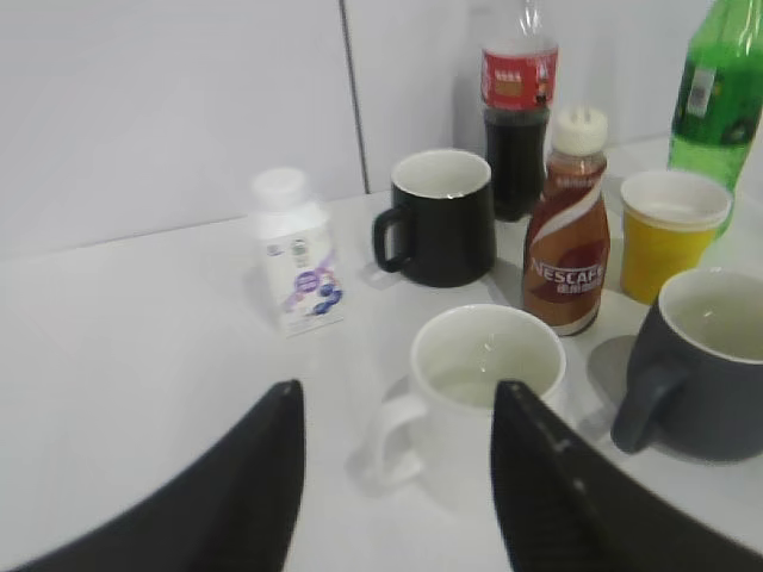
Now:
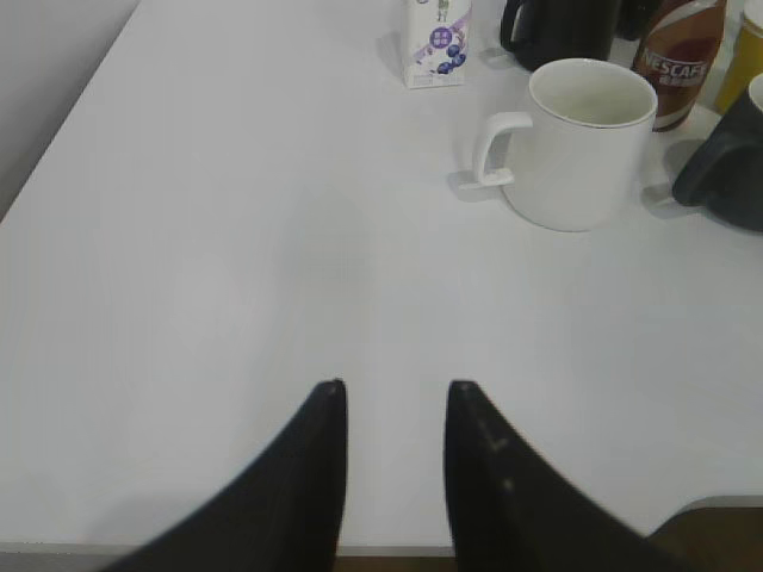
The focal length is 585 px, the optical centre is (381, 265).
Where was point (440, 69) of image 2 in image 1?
[316, 311]
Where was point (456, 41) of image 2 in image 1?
[326, 280]
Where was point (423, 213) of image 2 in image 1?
[322, 535]
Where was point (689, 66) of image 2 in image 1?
[585, 271]
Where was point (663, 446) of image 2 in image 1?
out of view
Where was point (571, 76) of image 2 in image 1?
[459, 326]
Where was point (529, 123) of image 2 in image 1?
[424, 410]
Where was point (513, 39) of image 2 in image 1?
[390, 258]
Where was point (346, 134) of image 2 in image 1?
[214, 423]
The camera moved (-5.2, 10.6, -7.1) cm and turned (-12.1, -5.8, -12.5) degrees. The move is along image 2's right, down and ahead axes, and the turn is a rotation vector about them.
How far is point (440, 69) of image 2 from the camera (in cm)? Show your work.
Same point in image 1: (316, 311)
Lens distortion: small
Corrected for the turn = (316, 311) rotated by (12.1, 5.8, 12.5) degrees = (380, 179)
Parallax in y = 179 − 69 = 110 px
Pixels from centre = 179 − 265 = -86 px
Depth = (focal length × move down − pixels from centre × move ahead) ÷ parallax = (585 × 10.6 − (-86) × (-7.1)) ÷ 110 = (6201 − 610.6) ÷ 110 = 5590.4 ÷ 110 = 50.8 cm
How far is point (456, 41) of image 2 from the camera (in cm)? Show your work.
Same point in image 1: (326, 280)
Lens distortion: small
Corrected for the turn = (326, 280) rotated by (12.1, 5.8, 12.5) degrees = (396, 150)
Parallax in y = 150 − 41 = 109 px
Pixels from centre = 150 − 265 = -115 px
Depth = (focal length × move down − pixels from centre × move ahead) ÷ parallax = (585 × 10.6 − (-115) × (-7.1)) ÷ 109 = (6201 − 816.5) ÷ 109 = 5384.5 ÷ 109 = 49.4 cm
